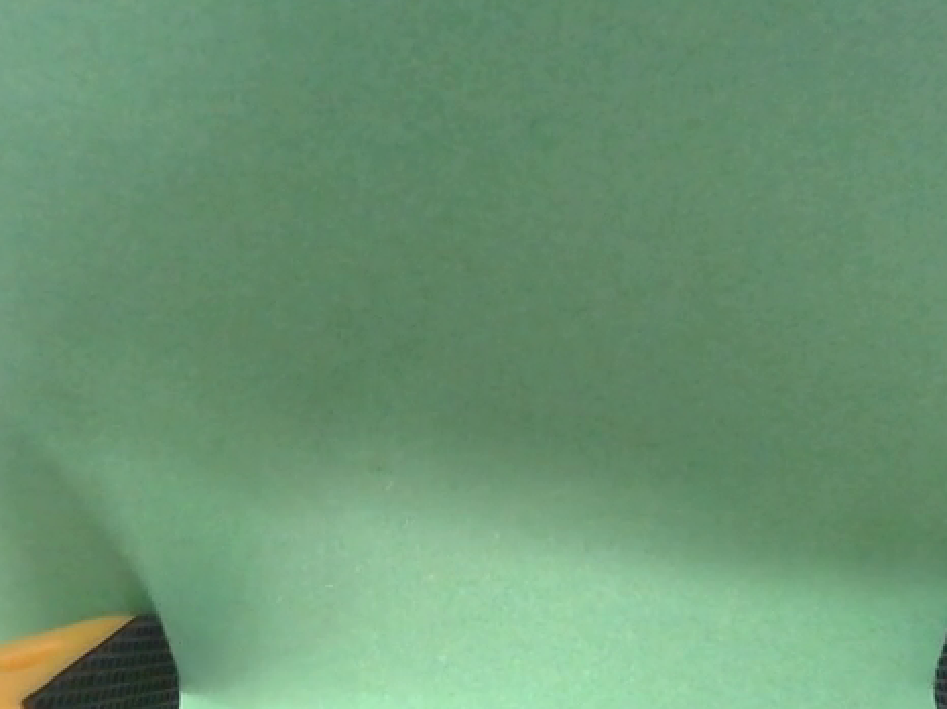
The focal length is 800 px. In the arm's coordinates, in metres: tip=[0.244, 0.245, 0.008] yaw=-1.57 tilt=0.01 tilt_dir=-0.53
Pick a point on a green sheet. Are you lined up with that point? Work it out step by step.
Green sheet: at (555, 301)
Going straight down, the gripper lands at: (555, 649)
Gap right in the image ≈ 0.001 m
Gap up in the image ≈ 0.045 m
Image right, in the arm's axes = (cos(yaw), sin(yaw)) = (cos(-1.57), sin(-1.57)) = (0.001, -1.000)
Image up, in the arm's axes = (-sin(yaw), cos(yaw)) = (1.000, 0.001)
Move = gap right * image right + gap up * image up = 0.001 * (0.001, -1.000) + 0.045 * (1.000, 0.001) = (0.045, -0.001) m
Target = tip + move = (0.244, 0.245) + (0.045, -0.001) = (0.289, 0.244) m
Distance to move = sqrt(0.045^2 + (-0.001)^2) = 0.045 m
Lined up (within 0.02 m)? 0.045 >= 0.02, so no
